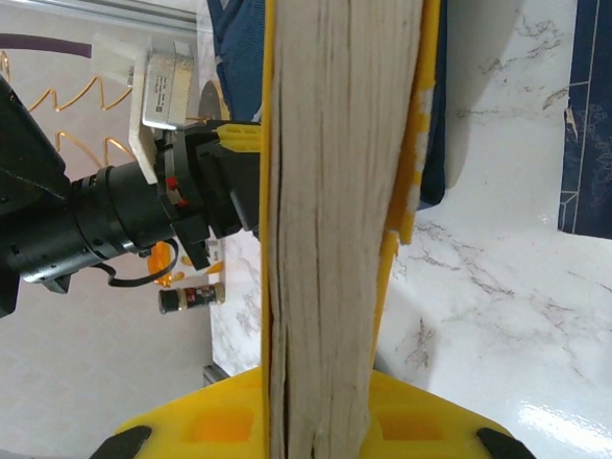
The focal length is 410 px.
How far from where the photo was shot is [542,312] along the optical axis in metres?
0.214

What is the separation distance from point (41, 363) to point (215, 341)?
301 mm

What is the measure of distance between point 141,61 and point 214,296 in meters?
0.540

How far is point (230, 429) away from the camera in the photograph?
0.238ft

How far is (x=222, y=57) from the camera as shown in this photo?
491 mm

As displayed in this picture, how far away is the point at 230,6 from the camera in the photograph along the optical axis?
0.462 m

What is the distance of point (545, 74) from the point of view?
0.674ft

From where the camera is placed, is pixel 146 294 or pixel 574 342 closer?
pixel 574 342

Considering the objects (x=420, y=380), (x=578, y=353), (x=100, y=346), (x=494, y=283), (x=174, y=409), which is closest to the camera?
(x=174, y=409)

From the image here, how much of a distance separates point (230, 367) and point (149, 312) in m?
0.225

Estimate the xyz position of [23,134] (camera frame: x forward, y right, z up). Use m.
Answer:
(0.221, -0.152, 0.051)

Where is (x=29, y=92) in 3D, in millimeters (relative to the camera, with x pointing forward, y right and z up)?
(729, -491, 244)

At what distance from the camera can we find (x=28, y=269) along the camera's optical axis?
0.838 feet

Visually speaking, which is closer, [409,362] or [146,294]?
[409,362]

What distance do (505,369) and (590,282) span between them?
0.242 feet

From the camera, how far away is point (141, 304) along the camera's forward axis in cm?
81.0

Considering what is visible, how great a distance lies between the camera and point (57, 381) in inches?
29.12

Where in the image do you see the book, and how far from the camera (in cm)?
(324,235), 4.0 cm
